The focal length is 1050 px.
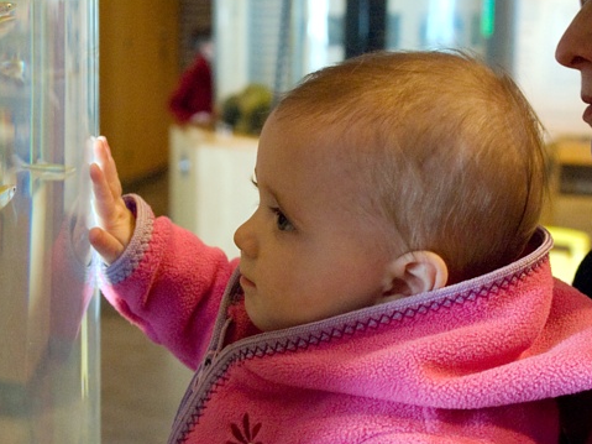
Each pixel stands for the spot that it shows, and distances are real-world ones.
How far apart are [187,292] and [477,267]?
260 millimetres

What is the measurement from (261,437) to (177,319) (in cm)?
19

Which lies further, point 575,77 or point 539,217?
point 575,77

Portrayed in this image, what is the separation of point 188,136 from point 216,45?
293 mm

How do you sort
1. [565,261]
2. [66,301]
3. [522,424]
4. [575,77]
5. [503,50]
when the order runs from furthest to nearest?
[575,77]
[503,50]
[565,261]
[66,301]
[522,424]

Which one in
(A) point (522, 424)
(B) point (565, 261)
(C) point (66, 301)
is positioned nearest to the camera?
(A) point (522, 424)

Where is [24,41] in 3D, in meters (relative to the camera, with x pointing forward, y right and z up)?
(0.83, -0.22, 0.14)

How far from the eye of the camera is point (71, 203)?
89 cm

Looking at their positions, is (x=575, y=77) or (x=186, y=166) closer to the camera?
(x=186, y=166)

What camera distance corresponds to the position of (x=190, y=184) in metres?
3.18

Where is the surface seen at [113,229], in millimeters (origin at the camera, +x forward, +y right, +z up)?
(875, -153, -6)

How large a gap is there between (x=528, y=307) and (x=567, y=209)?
3978 millimetres

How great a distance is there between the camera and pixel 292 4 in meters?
2.96

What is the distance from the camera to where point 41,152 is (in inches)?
34.0

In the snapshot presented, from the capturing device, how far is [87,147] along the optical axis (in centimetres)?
91

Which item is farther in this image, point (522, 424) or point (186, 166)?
point (186, 166)

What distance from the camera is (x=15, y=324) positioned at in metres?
0.85

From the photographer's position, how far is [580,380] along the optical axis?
2.25 ft

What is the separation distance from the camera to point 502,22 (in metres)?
3.15

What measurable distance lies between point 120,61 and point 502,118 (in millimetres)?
4766

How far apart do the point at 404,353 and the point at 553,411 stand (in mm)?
129

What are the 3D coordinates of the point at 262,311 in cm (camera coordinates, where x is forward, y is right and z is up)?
(77, -2, -7)

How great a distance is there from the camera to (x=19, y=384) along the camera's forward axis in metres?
0.87
